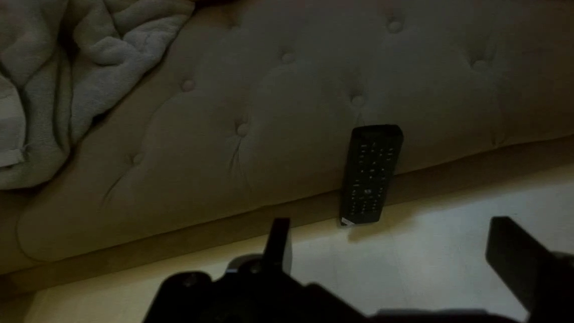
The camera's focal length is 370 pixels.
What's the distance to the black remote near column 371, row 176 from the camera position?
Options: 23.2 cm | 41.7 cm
41.7 cm
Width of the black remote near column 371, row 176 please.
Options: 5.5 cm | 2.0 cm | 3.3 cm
5.5 cm
